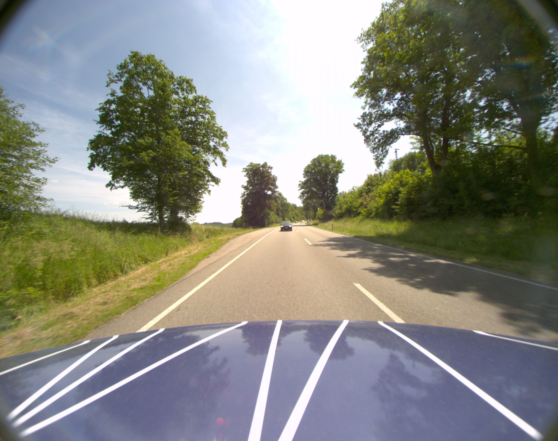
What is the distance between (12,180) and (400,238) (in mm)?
18484

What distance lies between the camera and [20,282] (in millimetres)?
4731

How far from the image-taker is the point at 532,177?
11478 mm

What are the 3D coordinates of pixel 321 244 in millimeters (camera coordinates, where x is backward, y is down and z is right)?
(-13312, 1450, 2820)

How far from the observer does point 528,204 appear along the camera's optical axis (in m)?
11.1

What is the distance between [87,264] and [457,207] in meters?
21.5

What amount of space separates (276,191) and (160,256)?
4751 centimetres

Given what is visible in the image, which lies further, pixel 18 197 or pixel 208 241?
pixel 208 241

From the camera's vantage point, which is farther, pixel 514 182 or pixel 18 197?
pixel 514 182

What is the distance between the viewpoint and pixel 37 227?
7367 millimetres

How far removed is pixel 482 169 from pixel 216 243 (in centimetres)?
2122

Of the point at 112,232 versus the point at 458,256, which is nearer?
the point at 458,256

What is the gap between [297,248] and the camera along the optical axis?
38.5ft

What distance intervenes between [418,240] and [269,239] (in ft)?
36.4

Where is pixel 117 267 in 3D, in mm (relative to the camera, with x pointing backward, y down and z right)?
(-7357, 1662, -6117)

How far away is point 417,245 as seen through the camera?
1167 cm

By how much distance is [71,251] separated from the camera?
6.63 m

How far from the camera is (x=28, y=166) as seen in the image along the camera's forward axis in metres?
7.22

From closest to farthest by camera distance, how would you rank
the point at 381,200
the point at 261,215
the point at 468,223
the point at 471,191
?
the point at 468,223, the point at 471,191, the point at 381,200, the point at 261,215

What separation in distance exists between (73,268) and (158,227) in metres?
10.8

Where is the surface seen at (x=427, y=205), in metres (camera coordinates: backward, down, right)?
(-18.78, -1.60, 14.07)

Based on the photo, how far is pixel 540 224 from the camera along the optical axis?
902 centimetres

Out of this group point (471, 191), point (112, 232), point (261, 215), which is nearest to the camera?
point (112, 232)
